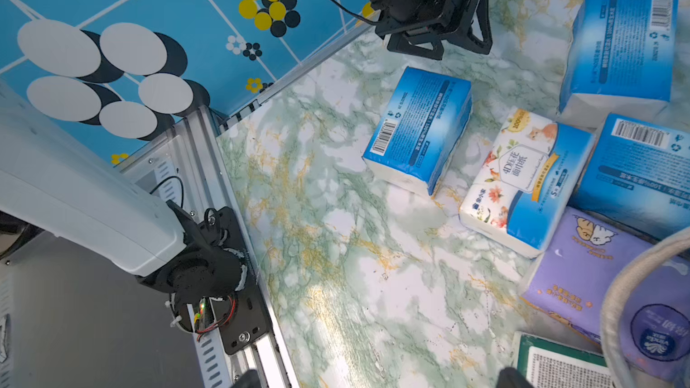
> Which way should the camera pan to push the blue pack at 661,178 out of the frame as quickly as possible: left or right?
Left.
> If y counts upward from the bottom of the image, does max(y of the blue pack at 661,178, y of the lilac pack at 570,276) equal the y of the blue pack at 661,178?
Yes.
